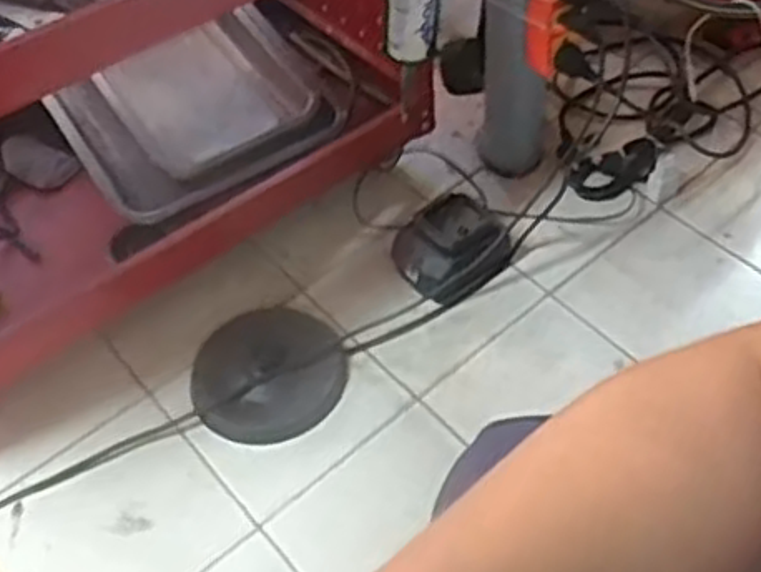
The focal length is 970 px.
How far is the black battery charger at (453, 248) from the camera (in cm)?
111.5
